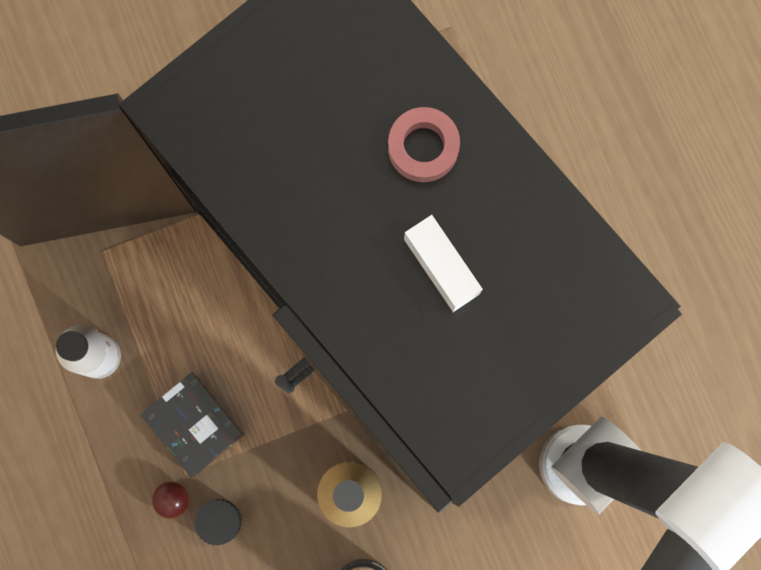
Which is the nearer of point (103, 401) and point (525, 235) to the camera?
point (525, 235)

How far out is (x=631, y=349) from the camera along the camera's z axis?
1.03m

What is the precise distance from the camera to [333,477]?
1319 millimetres

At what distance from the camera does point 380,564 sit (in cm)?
142.5

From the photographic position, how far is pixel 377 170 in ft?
3.44

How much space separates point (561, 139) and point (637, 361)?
0.39m

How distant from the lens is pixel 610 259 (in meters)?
1.04

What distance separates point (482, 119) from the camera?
41.46 inches

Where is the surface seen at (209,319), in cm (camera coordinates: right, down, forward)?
(-19.0, 3.8, 147.8)

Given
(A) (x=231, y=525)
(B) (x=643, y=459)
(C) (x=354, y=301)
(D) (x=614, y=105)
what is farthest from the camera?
(D) (x=614, y=105)

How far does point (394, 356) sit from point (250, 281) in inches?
19.06

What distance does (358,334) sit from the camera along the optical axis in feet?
3.38

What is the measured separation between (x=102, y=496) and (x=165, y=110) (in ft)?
4.10

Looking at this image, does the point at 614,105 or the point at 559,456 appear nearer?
the point at 559,456

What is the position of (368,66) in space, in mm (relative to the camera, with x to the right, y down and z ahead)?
(-10, -174, 1059)

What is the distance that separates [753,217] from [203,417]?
117.0 centimetres

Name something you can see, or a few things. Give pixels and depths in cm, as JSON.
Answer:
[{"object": "bottle", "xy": [349, 494], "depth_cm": 128.0}]

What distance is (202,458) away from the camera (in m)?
1.43
